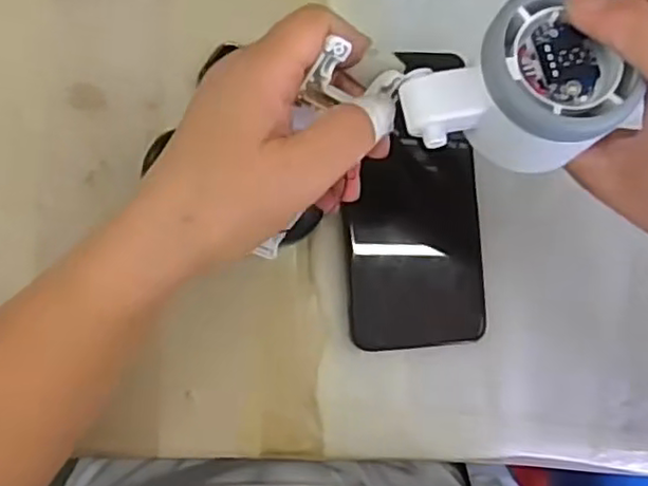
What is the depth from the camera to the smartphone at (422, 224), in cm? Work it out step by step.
Opposite edges: (399, 124), (414, 348)
Physical span parallel to the image plane ≈ 12.6 cm
Span in the image = sqrt((414 - 399)^2 + (348 - 124)^2) = 225 px
Focal length ≈ 700 px
Depth = focal length * physical span / span in the image = 700 * 12.6 / 225 = 39.2 cm
